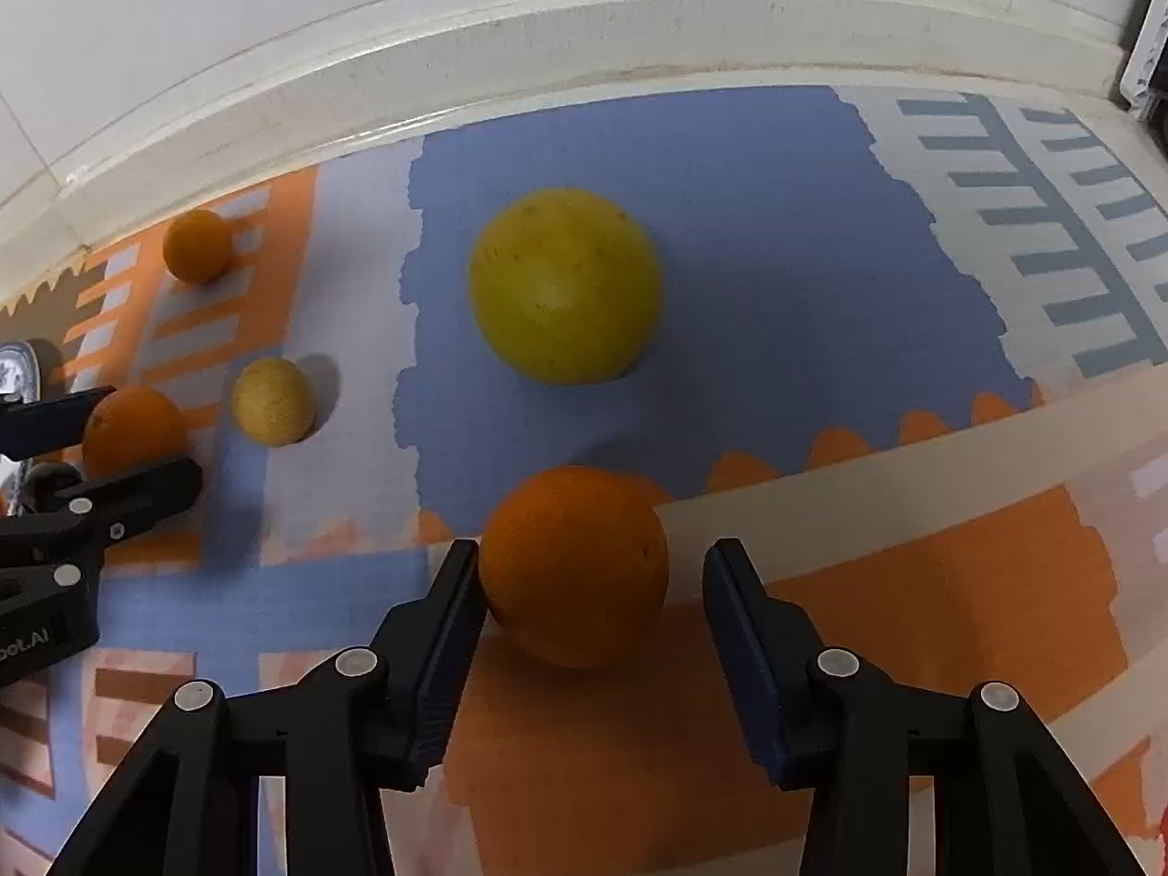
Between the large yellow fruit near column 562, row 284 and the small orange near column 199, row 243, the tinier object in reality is the small orange.
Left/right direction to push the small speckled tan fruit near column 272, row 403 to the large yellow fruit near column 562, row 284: right.
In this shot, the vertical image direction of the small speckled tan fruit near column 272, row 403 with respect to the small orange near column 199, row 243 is down.
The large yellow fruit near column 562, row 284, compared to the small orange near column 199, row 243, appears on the right side in the image.
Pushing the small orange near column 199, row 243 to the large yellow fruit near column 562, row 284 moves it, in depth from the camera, closer
